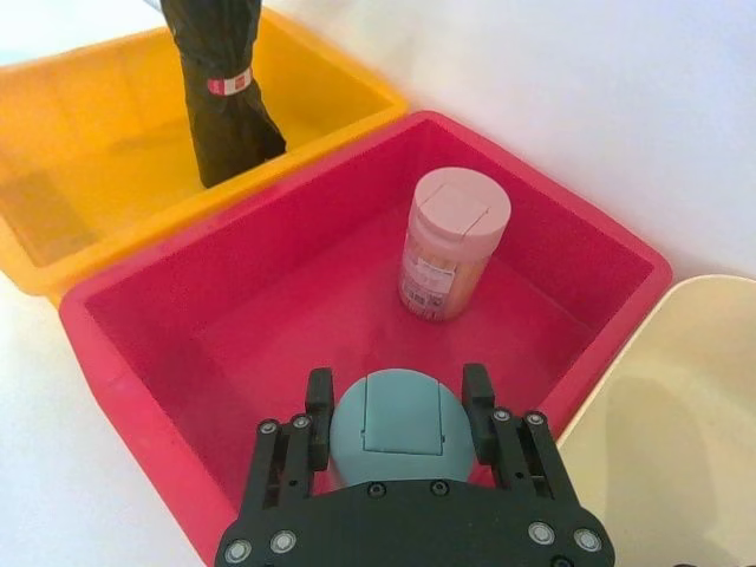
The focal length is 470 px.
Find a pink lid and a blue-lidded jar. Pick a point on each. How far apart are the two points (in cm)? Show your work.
Pink lid: pixel (450, 242), depth ≈ 22.6 cm
Blue-lidded jar: pixel (402, 416), depth ≈ 14.8 cm
Offset across the image ≈ 6.8 cm
Depth offset = 22.6 − 14.8 = 7.8 cm
Distance = √(offset across the image² + depth offset²) = √(6.8² + 7.8²) = 10.3 cm
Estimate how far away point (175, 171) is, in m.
0.334
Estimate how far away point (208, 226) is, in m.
0.222
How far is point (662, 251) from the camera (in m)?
0.269
